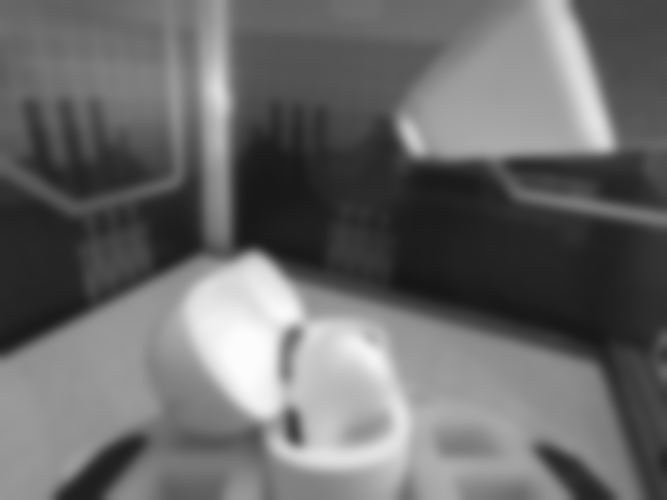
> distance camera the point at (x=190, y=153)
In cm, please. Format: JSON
{"value_cm": 74.2}
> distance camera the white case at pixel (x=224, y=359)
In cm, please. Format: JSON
{"value_cm": 5.3}
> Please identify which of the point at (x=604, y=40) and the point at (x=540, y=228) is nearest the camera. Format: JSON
{"value": "point at (x=604, y=40)"}
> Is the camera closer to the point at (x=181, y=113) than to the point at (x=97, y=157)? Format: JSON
{"value": false}
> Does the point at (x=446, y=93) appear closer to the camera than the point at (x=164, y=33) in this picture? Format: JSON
{"value": true}
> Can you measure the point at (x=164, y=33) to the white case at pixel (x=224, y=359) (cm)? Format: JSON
{"value_cm": 71.9}
